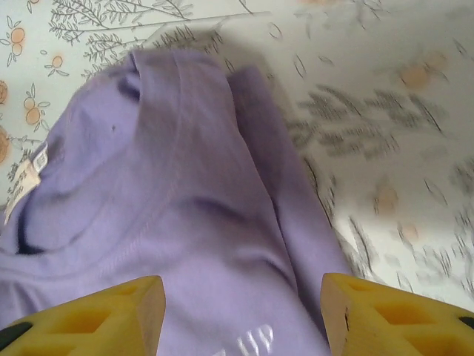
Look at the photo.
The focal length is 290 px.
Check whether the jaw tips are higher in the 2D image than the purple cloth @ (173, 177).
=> No
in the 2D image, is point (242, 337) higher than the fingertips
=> No
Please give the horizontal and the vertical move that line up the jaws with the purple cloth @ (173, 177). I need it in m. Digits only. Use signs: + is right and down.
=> -0.030, -0.017
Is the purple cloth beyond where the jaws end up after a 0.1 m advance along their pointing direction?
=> No
